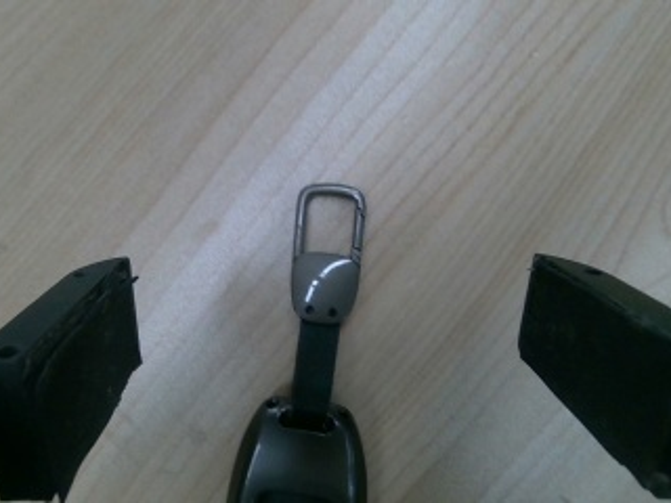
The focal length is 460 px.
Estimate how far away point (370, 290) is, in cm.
14.4
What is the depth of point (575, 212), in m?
0.138
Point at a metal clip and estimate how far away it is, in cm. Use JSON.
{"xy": [326, 271], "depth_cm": 13.8}
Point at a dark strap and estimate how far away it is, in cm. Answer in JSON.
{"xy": [319, 336], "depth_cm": 13.8}
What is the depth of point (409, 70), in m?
0.143
